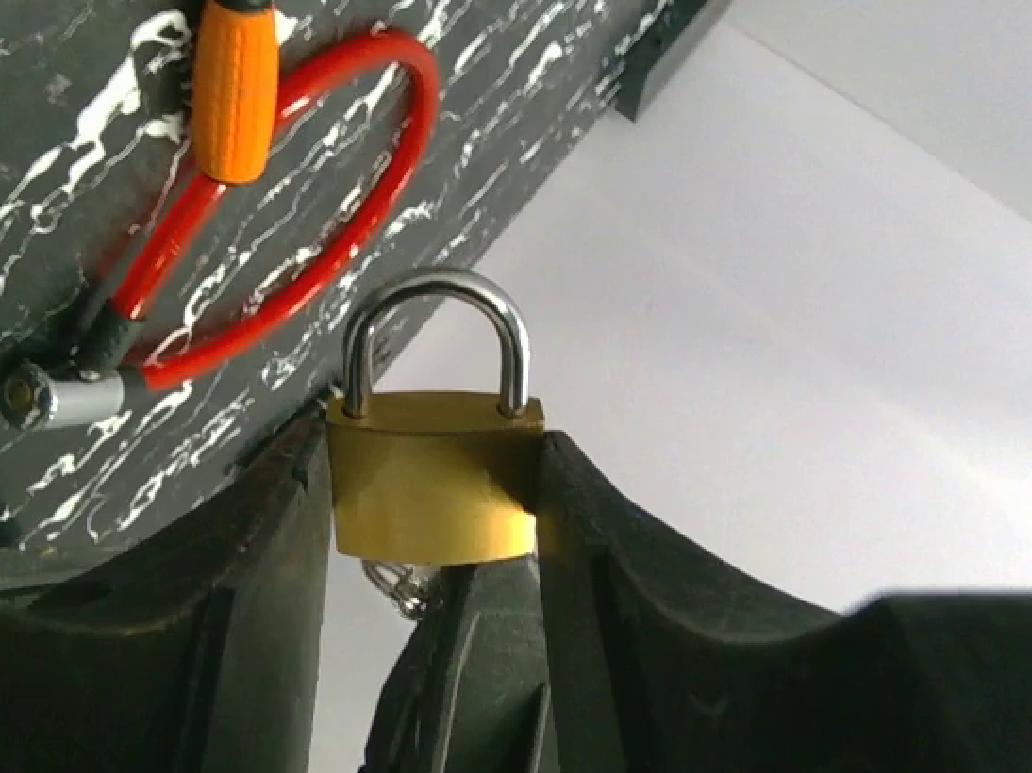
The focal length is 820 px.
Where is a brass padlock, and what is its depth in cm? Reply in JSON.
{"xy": [429, 449], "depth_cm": 13.6}
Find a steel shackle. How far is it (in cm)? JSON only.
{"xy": [451, 283], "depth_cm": 13.2}
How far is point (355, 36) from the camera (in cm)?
33.4
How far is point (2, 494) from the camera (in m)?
0.34
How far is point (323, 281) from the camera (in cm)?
45.9
